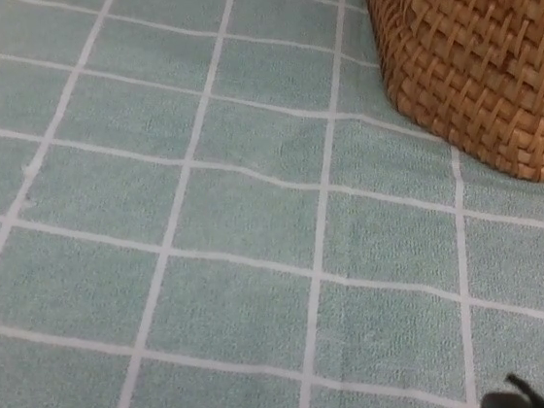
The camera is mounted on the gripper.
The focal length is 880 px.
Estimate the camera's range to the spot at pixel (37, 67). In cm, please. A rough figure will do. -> 33 cm
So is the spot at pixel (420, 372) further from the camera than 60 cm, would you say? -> no
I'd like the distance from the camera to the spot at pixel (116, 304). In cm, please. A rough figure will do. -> 26 cm
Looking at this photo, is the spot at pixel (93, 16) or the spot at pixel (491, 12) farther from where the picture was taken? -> the spot at pixel (93, 16)
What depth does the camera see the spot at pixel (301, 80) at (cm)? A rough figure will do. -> 35 cm
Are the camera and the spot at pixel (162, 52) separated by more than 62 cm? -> no
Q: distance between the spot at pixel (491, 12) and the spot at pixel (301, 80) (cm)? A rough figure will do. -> 8 cm
